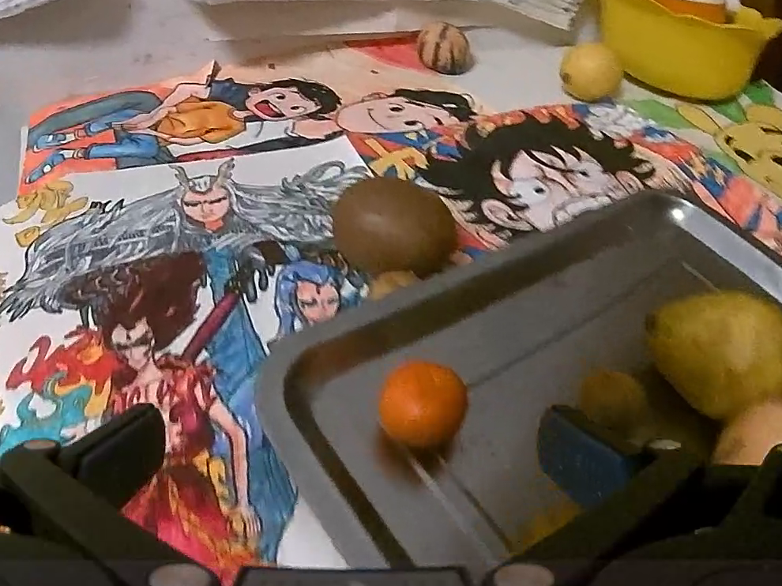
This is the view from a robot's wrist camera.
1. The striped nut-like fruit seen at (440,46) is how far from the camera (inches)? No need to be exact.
20 inches
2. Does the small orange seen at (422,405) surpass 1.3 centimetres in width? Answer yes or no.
yes
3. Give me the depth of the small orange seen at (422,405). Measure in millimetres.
205 millimetres
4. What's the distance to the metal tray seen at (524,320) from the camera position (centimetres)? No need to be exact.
27 centimetres
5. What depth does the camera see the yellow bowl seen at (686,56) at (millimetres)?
469 millimetres
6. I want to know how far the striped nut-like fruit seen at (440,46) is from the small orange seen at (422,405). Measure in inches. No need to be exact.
16 inches
